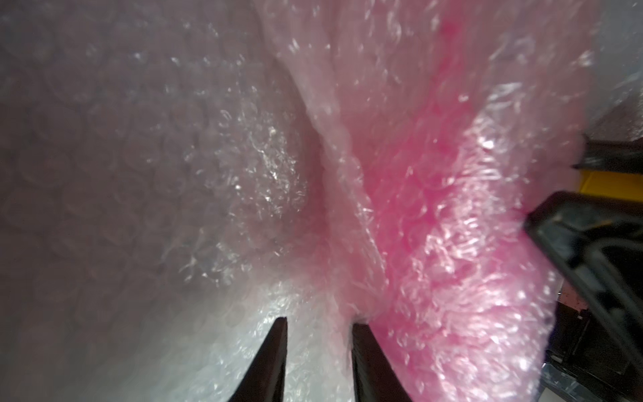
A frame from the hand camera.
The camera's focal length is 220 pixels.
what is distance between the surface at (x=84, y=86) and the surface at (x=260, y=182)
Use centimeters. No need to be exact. 7 centimeters
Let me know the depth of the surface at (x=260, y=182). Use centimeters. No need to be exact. 11 centimeters
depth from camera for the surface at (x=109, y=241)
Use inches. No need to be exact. 3 inches
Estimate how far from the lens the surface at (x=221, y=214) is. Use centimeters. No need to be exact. 11 centimeters
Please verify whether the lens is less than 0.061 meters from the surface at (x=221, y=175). no
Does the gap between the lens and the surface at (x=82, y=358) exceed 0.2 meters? no
